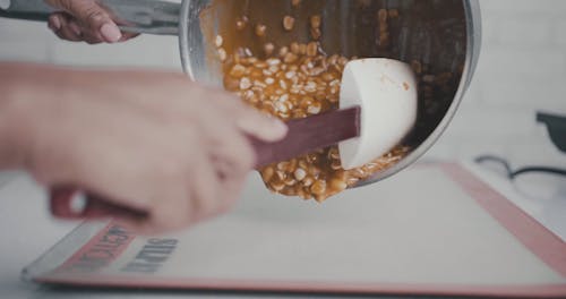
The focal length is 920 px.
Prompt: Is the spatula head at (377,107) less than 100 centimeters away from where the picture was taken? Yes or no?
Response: Yes.

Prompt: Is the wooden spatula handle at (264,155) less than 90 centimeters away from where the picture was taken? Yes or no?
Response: Yes.

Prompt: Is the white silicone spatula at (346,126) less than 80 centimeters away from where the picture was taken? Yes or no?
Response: Yes.

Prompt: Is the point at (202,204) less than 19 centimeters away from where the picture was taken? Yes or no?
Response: No.

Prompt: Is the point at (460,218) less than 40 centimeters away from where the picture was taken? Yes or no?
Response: No.

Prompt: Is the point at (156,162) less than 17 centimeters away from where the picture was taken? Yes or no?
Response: No.

